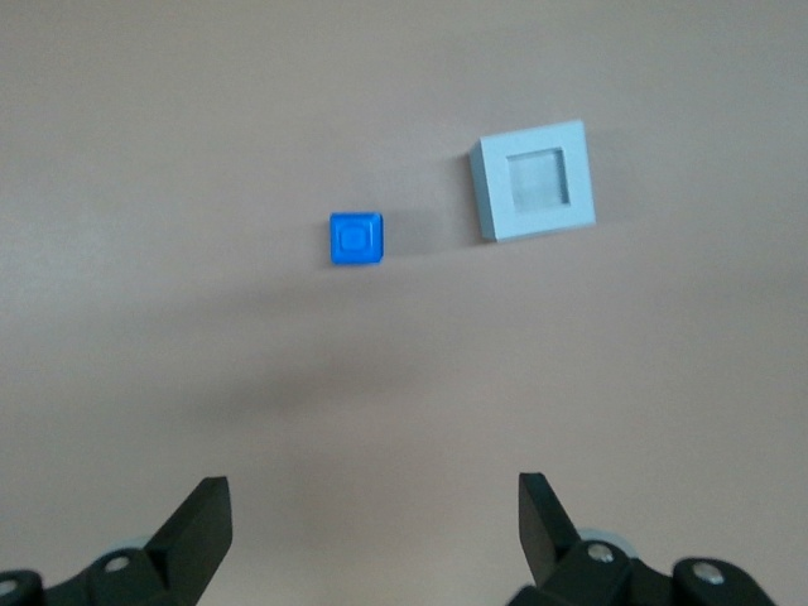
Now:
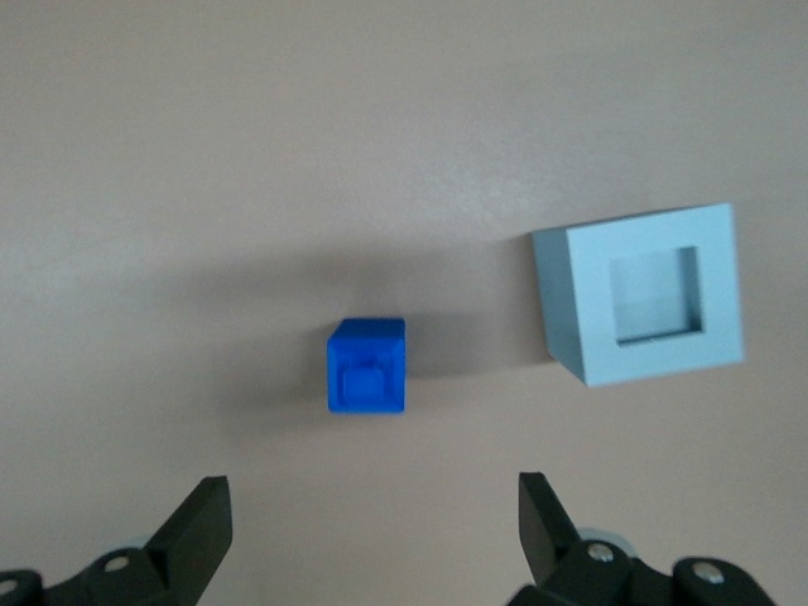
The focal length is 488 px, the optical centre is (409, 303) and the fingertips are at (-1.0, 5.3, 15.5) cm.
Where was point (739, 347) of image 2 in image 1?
[592, 213]
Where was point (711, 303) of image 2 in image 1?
[573, 185]
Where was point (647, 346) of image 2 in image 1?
[534, 214]
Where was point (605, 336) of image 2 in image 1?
[507, 207]
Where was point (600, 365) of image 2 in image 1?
[504, 225]
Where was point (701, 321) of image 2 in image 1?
[568, 197]
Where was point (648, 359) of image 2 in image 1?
[535, 222]
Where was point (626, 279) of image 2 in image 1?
[522, 173]
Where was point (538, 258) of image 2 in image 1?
[472, 167]
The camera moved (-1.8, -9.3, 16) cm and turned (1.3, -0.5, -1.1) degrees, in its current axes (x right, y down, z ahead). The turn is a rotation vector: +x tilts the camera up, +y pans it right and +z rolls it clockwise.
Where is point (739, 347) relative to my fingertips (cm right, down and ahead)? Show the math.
Same point in image 1: (592, 213)
Lens distortion: small
With the camera's turn undone = (592, 213) rotated by (-1.3, 0.5, 1.1) degrees = (598, 228)
Disparity in x = 598 − 739 = -141 px
Pixels from centre = 598 − 409 = 189 px
Depth = (focal length × move right − pixels from centre × move ahead) ÷ disparity = (488 × (-1.8) − 189 × 16) ÷ (-141) = (-878.4 − 3024) ÷ (-141) = -3902.4 ÷ (-141) = 27.7 cm
Right of the camera ≈ 18.9 cm
Down from the camera ≈ 2.5 cm
From the fingertips = (right, down, depth) − fingertips = (18.9, 2.5, 27.7) − (-1.0, 5.3, 15.5) = (19.9, -2.8, 12.2) cm
Between the fingers? no
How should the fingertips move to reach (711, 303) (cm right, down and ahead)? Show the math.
Same point in image 1: (573, 185)
Lens distortion: small
With the camera's turn undone = (573, 185) rotated by (-1.3, 0.5, 1.1) degrees = (579, 200)
Disparity in x = 579 − 711 = -132 px
Pixels from centre = 579 − 409 = 170 px
Depth = (focal length × move right − pixels from centre × move ahead) ÷ disparity = (488 × (-1.8) − 170 × 16) ÷ (-132) = (-878.4 − 2720) ÷ (-132) = -3598.4 ÷ (-132) = 27.3 cm
Right of the camera ≈ 17.1 cm
Down from the camera ≈ 0.0 cm
From the fingertips = (right, down, depth) − fingertips = (17.1, 0.0, 27.3) − (-1.0, 5.3, 15.5) = (18.1, -5.3, 11.8) cm
Between the fingers? no
